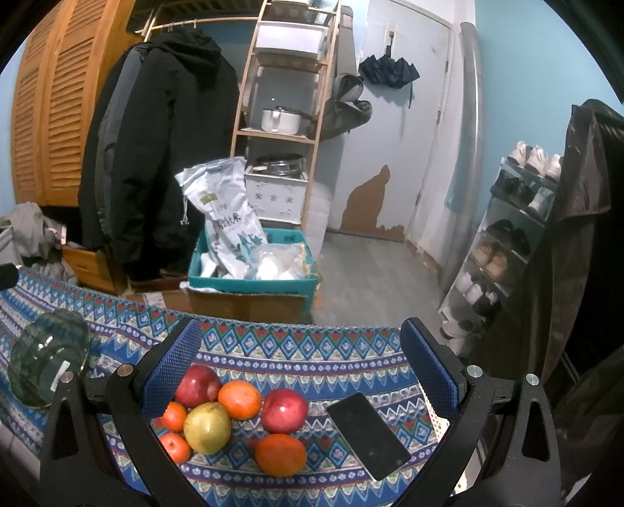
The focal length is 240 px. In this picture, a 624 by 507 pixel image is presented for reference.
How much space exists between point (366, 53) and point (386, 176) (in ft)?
2.98

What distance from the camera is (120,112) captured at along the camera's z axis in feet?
1.49

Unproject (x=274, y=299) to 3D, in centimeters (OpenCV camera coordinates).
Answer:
(-7.4, 12.9, 64.3)

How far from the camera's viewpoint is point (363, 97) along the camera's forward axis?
1.32 meters

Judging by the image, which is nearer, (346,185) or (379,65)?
(379,65)

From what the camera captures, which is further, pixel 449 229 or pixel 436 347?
pixel 449 229

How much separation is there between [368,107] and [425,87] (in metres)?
1.09

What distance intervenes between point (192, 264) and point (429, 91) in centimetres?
184.7

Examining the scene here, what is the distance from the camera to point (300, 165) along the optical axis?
2.991 ft

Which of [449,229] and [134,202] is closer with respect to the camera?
[134,202]

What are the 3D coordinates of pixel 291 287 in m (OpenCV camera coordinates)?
(-0.028, 0.093, 0.634)

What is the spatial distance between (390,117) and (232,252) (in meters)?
1.43

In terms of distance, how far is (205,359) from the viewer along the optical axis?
0.37 m

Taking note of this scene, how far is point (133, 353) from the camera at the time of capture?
313 millimetres

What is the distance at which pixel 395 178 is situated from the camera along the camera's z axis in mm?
1629

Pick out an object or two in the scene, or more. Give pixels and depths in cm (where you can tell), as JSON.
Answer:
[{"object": "black phone", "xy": [369, 435], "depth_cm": 27.8}, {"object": "plate", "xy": [47, 362]}]

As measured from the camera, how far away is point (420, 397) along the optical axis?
1.070 ft

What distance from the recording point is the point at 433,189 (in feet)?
5.16
